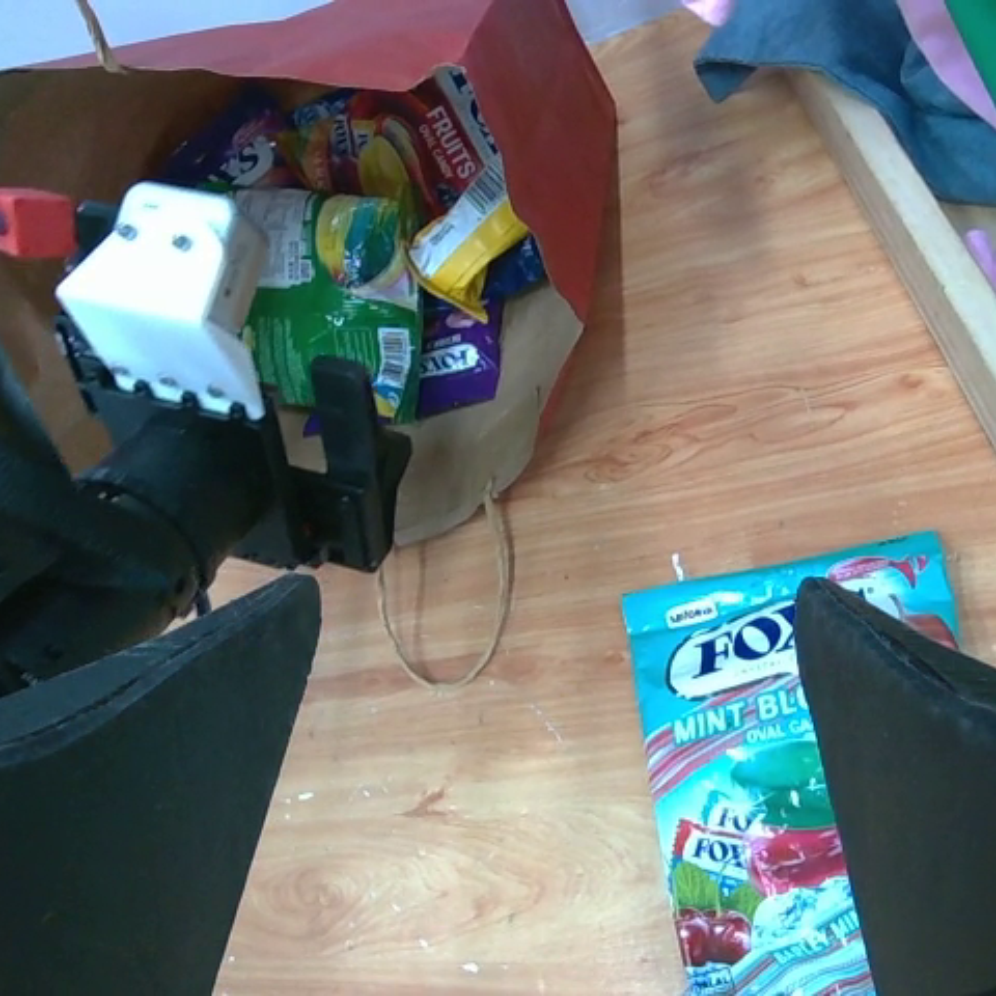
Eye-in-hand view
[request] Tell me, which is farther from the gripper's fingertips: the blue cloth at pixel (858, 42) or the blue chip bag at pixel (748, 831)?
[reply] blue cloth
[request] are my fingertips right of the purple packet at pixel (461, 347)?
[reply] Yep
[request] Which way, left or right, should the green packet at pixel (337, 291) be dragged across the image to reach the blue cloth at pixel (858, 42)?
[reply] right
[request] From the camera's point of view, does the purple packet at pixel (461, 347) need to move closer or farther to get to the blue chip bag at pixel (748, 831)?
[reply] closer
